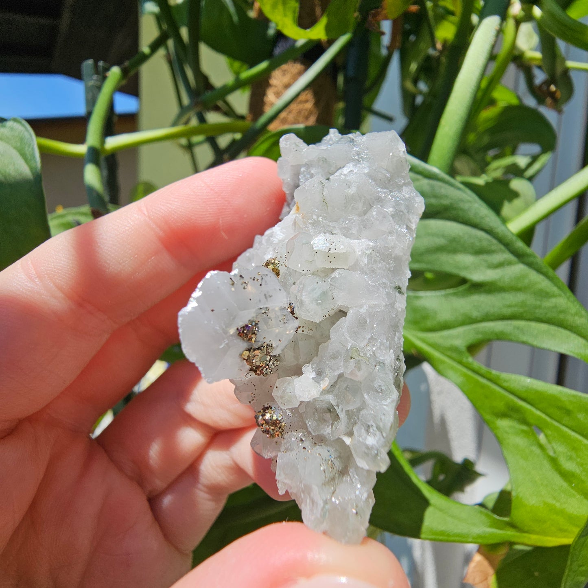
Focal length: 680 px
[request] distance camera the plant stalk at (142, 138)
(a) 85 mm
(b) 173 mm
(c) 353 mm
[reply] c
